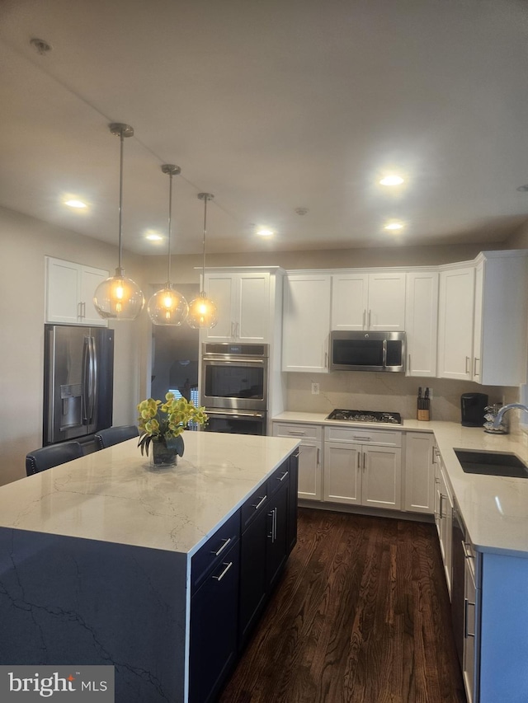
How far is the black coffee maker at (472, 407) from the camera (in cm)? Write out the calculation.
Edges: (474, 392), (474, 427)
Actual size ≈ 32.3 cm
Apparent size = 427 - 392 = 35 px
Focal length ≈ 440 px
Depth = focal length × actual size / apparent size = 440 × 32.3 / 35 = 406.1 cm
